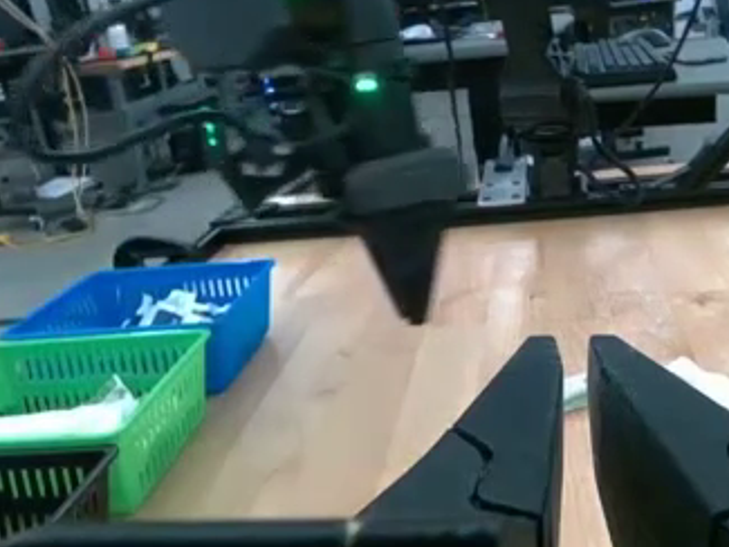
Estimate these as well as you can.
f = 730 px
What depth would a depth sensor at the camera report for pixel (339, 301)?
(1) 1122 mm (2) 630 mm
2
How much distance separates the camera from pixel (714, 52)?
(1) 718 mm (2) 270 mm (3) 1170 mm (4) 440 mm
3
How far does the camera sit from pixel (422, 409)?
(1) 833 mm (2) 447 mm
2
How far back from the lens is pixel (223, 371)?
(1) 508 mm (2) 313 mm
1
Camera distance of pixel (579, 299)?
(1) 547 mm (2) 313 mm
1
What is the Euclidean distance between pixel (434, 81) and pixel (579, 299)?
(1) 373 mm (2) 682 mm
2
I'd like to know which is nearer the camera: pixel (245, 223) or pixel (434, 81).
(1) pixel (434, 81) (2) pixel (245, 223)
2
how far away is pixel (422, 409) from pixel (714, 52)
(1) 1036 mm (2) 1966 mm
1
